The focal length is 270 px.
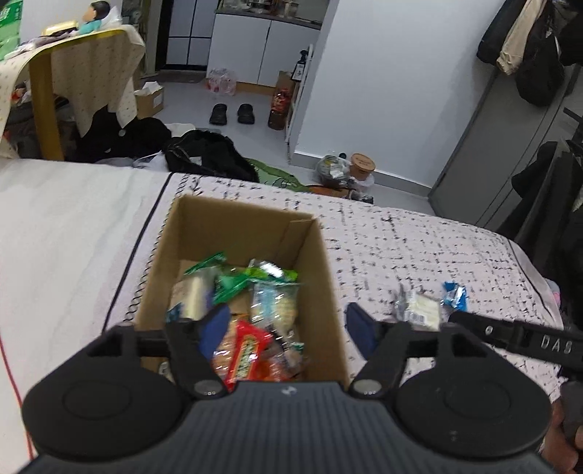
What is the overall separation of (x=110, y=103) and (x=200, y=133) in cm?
40.5

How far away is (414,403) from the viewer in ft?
0.163

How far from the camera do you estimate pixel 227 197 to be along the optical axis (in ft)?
1.422

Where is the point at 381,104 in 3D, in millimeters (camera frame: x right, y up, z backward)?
(477, 704, -1197)

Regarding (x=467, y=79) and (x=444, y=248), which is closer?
(x=444, y=248)

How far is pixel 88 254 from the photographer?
11.70 inches

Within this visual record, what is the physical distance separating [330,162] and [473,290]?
1024 mm

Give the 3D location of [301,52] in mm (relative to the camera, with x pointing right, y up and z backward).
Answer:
(77, 1093, -1279)

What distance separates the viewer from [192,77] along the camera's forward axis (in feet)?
7.442

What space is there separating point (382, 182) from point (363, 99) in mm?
528

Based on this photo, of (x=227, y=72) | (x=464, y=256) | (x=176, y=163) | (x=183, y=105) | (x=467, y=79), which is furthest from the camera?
(x=227, y=72)

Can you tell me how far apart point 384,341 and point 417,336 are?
0.58 inches

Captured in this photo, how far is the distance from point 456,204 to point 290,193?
51.34 inches

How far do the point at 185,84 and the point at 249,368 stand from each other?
2.629 meters

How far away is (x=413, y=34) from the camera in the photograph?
89.0cm

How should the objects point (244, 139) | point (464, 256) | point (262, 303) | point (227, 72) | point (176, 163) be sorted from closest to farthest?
1. point (262, 303)
2. point (464, 256)
3. point (176, 163)
4. point (244, 139)
5. point (227, 72)

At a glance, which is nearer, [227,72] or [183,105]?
[183,105]

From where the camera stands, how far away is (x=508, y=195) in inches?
37.67

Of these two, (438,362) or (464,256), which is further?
(464,256)

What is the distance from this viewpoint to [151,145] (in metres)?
1.096

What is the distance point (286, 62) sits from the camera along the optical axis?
2022 millimetres

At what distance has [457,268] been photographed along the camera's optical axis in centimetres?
43.2

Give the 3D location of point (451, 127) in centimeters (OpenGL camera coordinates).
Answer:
(93.4, 66.4, -124.5)
